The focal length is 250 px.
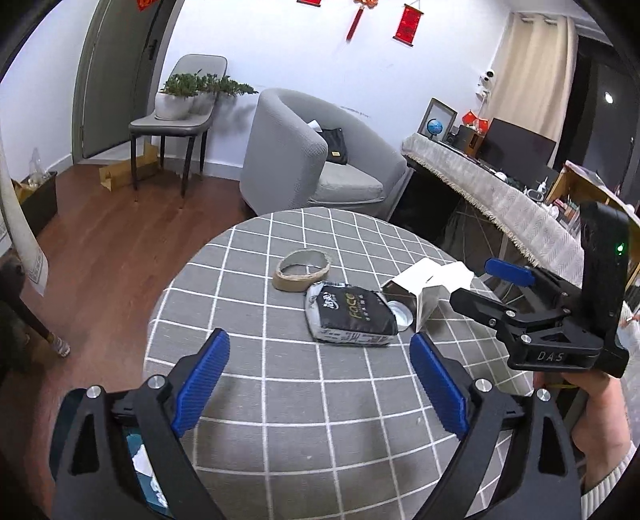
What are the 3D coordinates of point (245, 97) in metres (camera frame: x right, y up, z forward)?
(-0.438, 1.013, 1.188)

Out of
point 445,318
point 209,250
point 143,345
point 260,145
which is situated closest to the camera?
point 209,250

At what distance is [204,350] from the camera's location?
9.1 cm

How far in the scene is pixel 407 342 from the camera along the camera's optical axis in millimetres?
211

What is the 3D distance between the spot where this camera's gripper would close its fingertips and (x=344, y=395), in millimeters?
64

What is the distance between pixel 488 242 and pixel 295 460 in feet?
5.118

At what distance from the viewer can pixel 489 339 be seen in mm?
251

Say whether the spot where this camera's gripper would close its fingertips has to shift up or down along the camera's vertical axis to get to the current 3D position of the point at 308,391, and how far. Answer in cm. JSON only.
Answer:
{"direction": "down", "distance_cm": 5.0}

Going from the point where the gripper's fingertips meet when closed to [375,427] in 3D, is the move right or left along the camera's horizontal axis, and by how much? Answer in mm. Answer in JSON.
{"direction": "right", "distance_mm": 40}

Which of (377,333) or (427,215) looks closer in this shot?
(377,333)

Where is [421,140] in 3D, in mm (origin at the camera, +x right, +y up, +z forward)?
(666, 806, 1341)

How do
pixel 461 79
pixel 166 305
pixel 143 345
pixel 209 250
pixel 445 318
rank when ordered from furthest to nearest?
pixel 461 79 → pixel 143 345 → pixel 445 318 → pixel 209 250 → pixel 166 305

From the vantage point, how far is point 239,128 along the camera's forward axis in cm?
131.6

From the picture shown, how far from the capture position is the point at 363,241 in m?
0.325

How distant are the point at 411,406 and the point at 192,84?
51.56 inches

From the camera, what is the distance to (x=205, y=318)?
16.4cm

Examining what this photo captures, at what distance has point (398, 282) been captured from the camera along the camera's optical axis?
225mm

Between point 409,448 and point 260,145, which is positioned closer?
point 409,448

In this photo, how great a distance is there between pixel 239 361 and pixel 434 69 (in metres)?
1.872

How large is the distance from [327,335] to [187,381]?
0.380ft

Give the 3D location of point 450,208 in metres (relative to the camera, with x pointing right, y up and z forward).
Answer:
(0.943, 0.404, 1.539)

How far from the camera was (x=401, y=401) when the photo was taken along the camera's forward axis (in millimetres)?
160

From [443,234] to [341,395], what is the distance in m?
1.780

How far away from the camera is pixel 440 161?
1.171 m

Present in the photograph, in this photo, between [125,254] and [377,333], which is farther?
[125,254]

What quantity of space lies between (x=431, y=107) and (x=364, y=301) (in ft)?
5.619

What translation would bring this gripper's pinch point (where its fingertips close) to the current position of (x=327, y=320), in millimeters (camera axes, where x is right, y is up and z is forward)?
(7, -5, 43)
